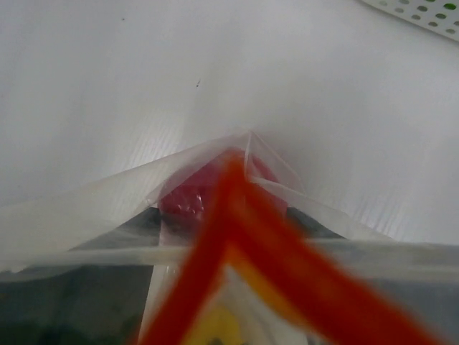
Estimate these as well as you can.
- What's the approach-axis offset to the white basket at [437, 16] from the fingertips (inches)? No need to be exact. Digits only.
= 4
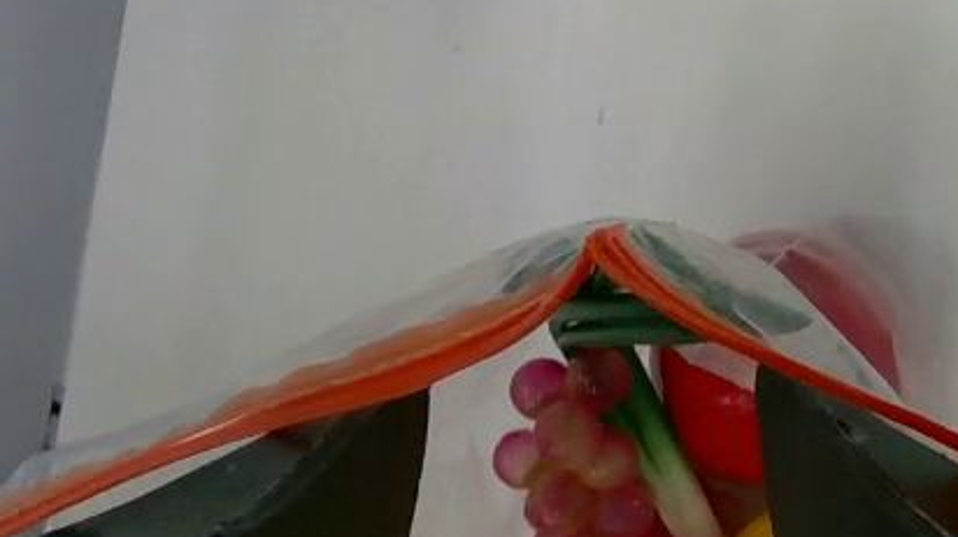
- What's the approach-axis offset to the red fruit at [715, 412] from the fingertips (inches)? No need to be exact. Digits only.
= 2
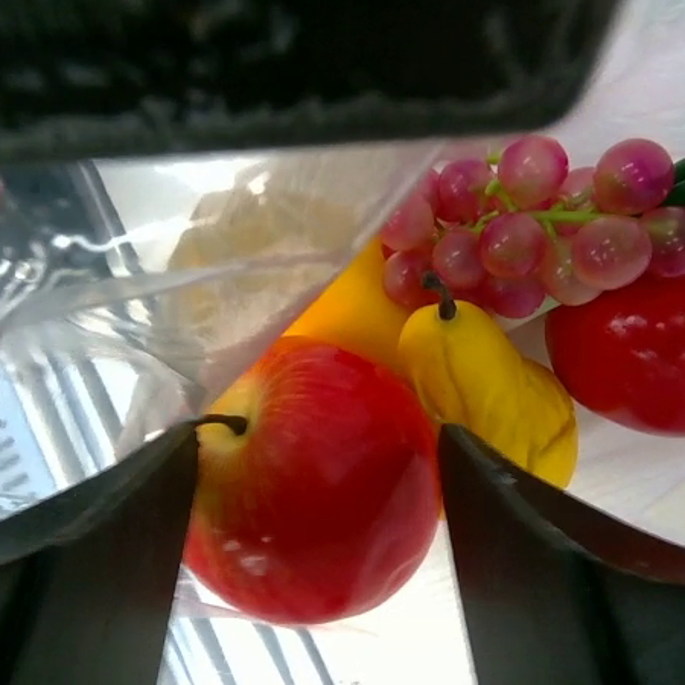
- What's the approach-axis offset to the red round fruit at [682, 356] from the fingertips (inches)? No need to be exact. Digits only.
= 1
